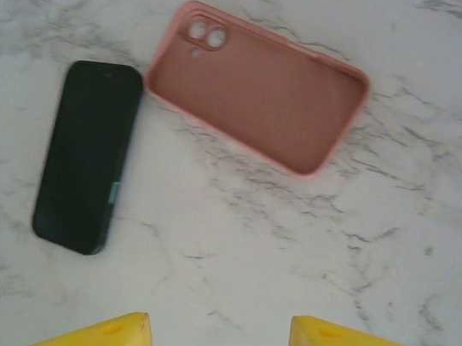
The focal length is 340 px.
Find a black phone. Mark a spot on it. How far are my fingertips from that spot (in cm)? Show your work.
Where the fingertips would meet: at (220, 332), depth ≈ 9.3 cm
Black phone: at (102, 93), depth ≈ 26.2 cm
Ahead = object depth − fingertip depth = 26.2 − 9.3 = 16.9 cm
Right of the fingertips ≈ -9.2 cm
Down from the fingertips ≈ -12.2 cm
Distance = √(ahead² + right² + down²) = √(16.9² + (-9.2)² + (-12.2)²) = 22.8 cm
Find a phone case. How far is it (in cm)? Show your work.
Location: (279, 95)
Edge pixels: (229, 136), (281, 37)
Size in the image = √((281 − 229)² + (136 − 37)²) = 112 px
Physical size ≈ 7.5 cm
Depth = focal length × physical size / size in the image = 340 × 7.5 / 112 = 22.8 cm
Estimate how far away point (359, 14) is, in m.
0.213
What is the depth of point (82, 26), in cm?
29.1
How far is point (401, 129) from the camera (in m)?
0.199
